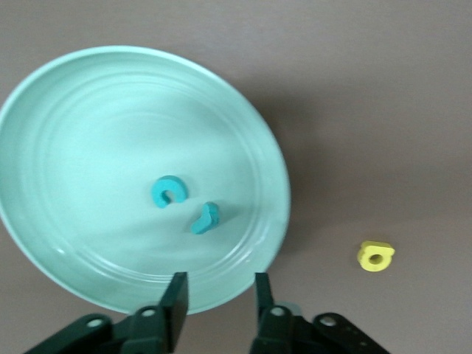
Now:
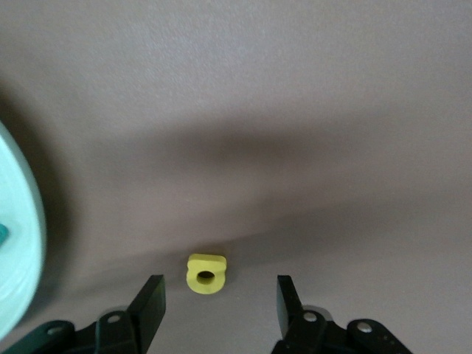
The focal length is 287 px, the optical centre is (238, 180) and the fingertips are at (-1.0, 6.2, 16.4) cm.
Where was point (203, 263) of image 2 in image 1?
[376, 248]
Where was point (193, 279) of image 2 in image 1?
[366, 260]
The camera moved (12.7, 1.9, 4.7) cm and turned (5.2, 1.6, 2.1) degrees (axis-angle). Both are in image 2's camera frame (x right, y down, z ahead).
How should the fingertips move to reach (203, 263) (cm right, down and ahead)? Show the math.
Match in image 1: (376, 248)
Lens distortion: small
Corrected for the turn = (376, 248) rotated by (-5.2, -1.6, -2.1) degrees = (372, 270)
Parallax in x = 372 − 203 = 169 px
Pixels from centre = 372 − 238 = 134 px
Depth = (focal length × move right − pixels from centre × move ahead) / parallax = (287 × 12.7 − 134 × 4.7) / 169 = (3644.9 − 629.8) / 169 = 3015.1 / 169 = 17.8 cm
Right of the camera = (x − centre x) × depth / focal length = (203 − 238) × 17.8 / 287 = -2.2 cm
Down from the camera = (y − centre y) × depth / focal length = (263 − 180) × 17.8 / 287 = 5.1 cm
From the fingertips = (right, down, depth) − fingertips = (-2.2, 5.1, 17.8) − (-1.0, 6.2, 16.4) = (-1.2, -1.1, 1.4) cm
Would closing now pinch that exact spot? maybe
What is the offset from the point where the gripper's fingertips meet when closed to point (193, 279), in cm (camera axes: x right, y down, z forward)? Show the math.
Match in image 1: (366, 260)
Lens distortion: small
Corrected for the turn = (366, 260) rotated by (-5.2, -1.6, -2.1) degrees = (363, 283)
Parallax in x = 363 − 193 = 170 px
Pixels from centre = 363 − 238 = 125 px
Depth = (focal length × move right − pixels from centre × move ahead) / parallax = (287 × 12.7 − 125 × 4.7) / 170 = (3644.9 − 587.5) / 170 = 3057.4 / 170 = 18.0 cm
Right of the camera = (x − centre x) × depth / focal length = (193 − 238) × 18.0 / 287 = -2.8 cm
Down from the camera = (y − centre y) × depth / focal length = (279 − 180) × 18.0 / 287 = 6.2 cm
From the fingertips = (right, down, depth) − fingertips = (-2.8, 6.2, 18.0) − (-1.0, 6.2, 16.4) = (-1.8, 0.0, 1.6) cm
Would closing now pinch that exact spot? maybe
